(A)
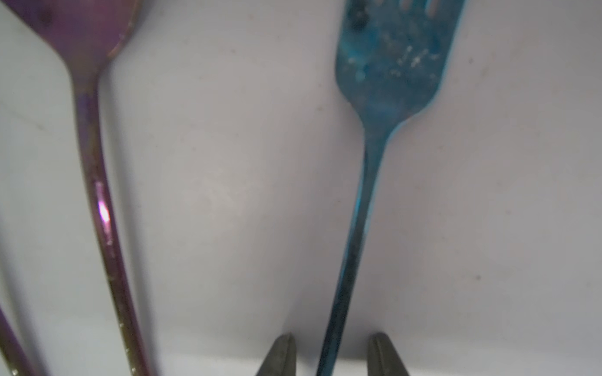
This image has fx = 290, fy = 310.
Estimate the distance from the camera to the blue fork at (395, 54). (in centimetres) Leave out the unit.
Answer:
6.0
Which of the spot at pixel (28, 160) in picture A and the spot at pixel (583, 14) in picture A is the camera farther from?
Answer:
spot at pixel (28, 160) in picture A
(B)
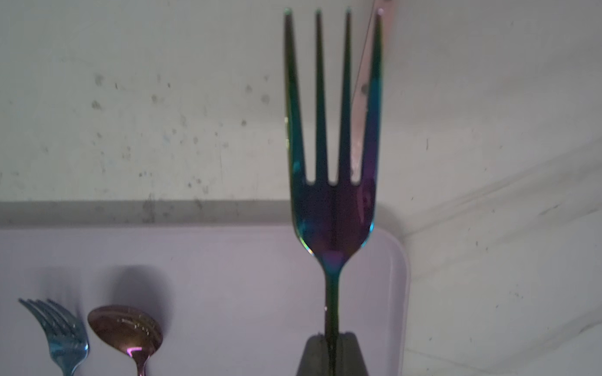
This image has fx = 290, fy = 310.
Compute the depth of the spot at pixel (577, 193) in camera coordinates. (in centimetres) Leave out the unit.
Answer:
18.1
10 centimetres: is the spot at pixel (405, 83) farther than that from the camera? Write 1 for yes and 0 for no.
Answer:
1
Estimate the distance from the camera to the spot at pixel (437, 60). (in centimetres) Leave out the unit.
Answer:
16.5
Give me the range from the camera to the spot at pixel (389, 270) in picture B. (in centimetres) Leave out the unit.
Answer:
19.6
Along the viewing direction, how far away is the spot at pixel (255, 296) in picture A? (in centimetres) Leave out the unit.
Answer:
9.0
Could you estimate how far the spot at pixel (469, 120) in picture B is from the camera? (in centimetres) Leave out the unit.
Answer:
17.2
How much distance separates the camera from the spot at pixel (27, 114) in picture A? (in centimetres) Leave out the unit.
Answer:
7.9
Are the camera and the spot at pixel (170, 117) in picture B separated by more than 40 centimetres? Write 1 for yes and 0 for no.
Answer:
0
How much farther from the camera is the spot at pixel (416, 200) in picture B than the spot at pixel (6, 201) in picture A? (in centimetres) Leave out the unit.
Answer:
9.6
